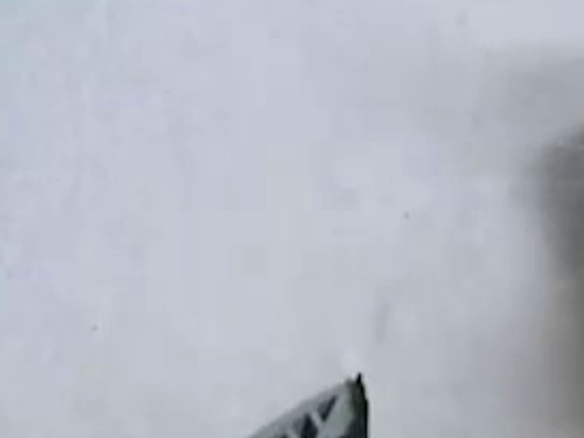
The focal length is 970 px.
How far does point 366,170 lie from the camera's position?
0.972 feet

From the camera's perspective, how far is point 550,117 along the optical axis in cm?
29.5

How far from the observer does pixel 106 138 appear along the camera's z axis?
1.075ft

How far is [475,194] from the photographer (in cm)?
28.2

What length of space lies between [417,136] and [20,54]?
0.498 feet

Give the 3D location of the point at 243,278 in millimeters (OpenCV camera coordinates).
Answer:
(-13, 17, 280)

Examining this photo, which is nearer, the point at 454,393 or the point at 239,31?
the point at 454,393

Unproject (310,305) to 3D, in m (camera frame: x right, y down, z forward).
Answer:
(0.005, 0.024, 0.269)

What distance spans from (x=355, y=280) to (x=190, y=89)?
10.3 centimetres

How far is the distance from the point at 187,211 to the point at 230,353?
0.054 m

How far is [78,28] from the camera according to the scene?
1.210ft

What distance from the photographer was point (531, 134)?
292 mm

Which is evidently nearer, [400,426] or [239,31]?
[400,426]

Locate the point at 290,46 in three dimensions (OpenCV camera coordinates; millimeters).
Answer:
(0, -60, 340)

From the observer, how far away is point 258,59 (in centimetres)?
33.9

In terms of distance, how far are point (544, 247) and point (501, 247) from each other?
1.2 centimetres

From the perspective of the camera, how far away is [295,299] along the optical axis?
0.271 m

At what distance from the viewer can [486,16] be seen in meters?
0.332

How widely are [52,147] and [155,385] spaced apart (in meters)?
0.103
